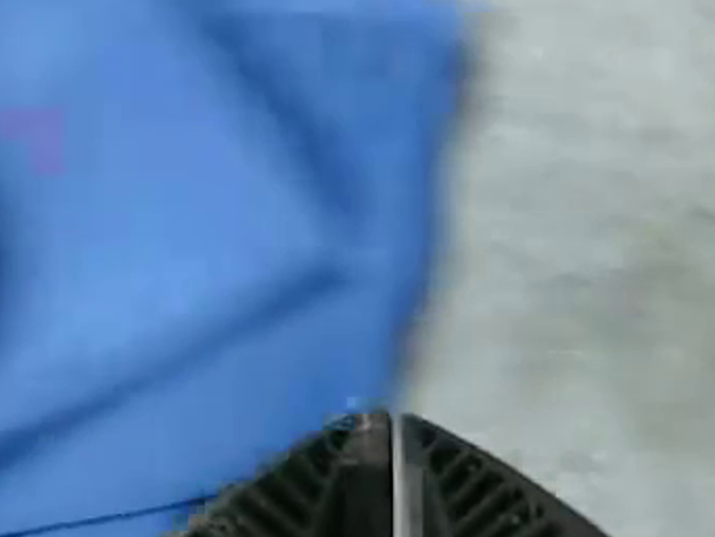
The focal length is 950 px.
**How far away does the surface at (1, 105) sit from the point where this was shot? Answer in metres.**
About 0.175 metres from the camera.

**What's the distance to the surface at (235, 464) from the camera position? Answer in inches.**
Roughly 7.1 inches.

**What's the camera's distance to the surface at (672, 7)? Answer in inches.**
It's 7.4 inches away.

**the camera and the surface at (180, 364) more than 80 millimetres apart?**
yes

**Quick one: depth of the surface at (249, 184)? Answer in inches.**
The depth is 6.8 inches.

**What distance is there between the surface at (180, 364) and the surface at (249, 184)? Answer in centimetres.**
Roughly 3.5 centimetres.

